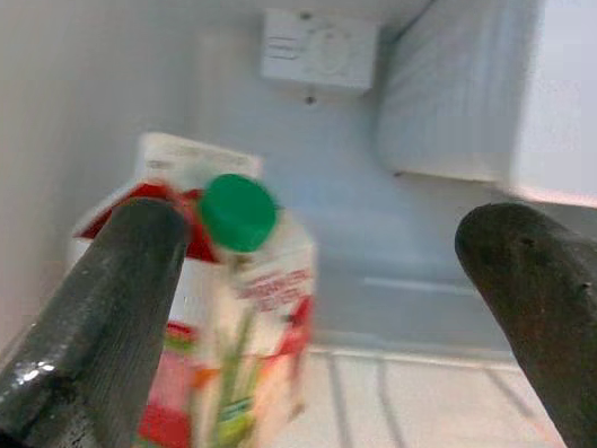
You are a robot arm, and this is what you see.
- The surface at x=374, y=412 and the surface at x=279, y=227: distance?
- 10.0 cm
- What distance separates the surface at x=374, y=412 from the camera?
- 20.6 cm
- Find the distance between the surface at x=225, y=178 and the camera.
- 15.8 cm
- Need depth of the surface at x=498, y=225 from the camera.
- 9.0 cm
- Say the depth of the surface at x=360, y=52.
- 33.5 cm
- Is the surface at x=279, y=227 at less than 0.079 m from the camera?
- No
